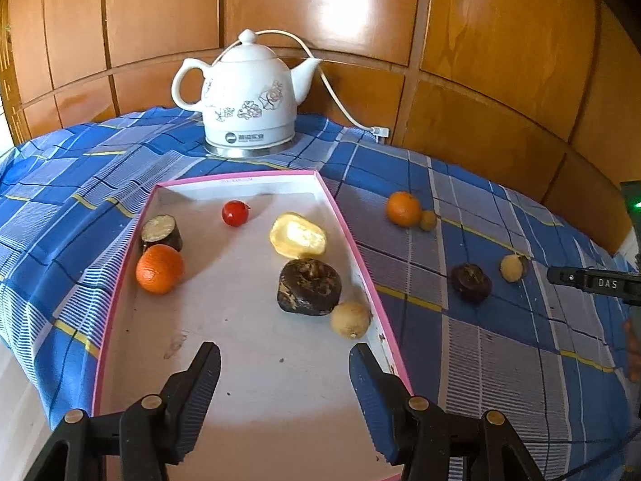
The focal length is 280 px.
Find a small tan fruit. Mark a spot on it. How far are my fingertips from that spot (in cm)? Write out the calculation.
Where the fingertips would meet: at (283, 347), depth ≈ 13.1 cm
Small tan fruit: at (350, 319), depth ≈ 18.1 cm
Ahead = object depth − fingertip depth = 18.1 − 13.1 = 5.0 cm
Right of the fingertips ≈ 4.5 cm
Down from the fingertips ≈ -0.5 cm
Distance = √(ahead² + right² + down²) = √(5.0² + 4.5² + (-0.5)²) = 6.7 cm
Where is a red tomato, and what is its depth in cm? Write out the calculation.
Location: (235, 212)
Opposite edges: (221, 210), (248, 216)
Span in pixels = √((248 − 221)² + (216 − 210)²) = 28 px
True span ≈ 2.7 cm
Depth = focal length × true span / span in pixels = 280 × 2.7 / 28 = 27.0 cm
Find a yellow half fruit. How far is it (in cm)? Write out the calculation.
Location: (298, 235)
Opposite edges: (272, 225), (324, 253)
Span in pixels = √((324 − 272)² + (253 − 225)²) = 59 px
True span ≈ 4.8 cm
Depth = focal length × true span / span in pixels = 280 × 4.8 / 59 = 22.8 cm
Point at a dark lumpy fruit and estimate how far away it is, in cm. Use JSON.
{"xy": [309, 286], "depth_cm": 19.5}
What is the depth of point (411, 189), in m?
0.353
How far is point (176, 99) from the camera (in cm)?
36.3
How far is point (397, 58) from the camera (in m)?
0.359
